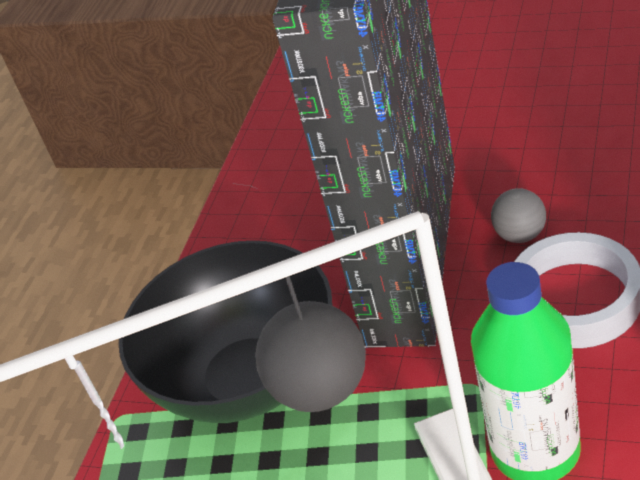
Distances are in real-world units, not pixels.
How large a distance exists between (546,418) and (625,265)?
0.597 feet

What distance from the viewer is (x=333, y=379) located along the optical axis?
54.1 centimetres

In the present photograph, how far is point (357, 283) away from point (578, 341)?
16.2 centimetres

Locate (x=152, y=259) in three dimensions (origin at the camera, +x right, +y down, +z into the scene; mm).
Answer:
(-308, 36, 2019)

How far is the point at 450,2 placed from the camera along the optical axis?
1151 millimetres

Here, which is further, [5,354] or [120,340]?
[5,354]

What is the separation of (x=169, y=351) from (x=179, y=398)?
0.148ft

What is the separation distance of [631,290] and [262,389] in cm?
27.2

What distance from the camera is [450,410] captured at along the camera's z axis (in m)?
0.751

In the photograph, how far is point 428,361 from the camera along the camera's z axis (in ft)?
2.634

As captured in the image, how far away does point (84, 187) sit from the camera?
222.6 centimetres

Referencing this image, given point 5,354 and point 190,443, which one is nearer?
point 190,443

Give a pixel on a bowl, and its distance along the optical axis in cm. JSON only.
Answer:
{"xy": [213, 333], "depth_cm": 85.7}

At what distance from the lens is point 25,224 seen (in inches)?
85.76

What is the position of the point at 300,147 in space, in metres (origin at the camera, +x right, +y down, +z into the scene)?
(-0.018, -0.086, 1.023)

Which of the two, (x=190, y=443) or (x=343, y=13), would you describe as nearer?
(x=343, y=13)

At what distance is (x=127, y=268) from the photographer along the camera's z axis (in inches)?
79.34

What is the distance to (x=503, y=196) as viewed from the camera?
0.855m
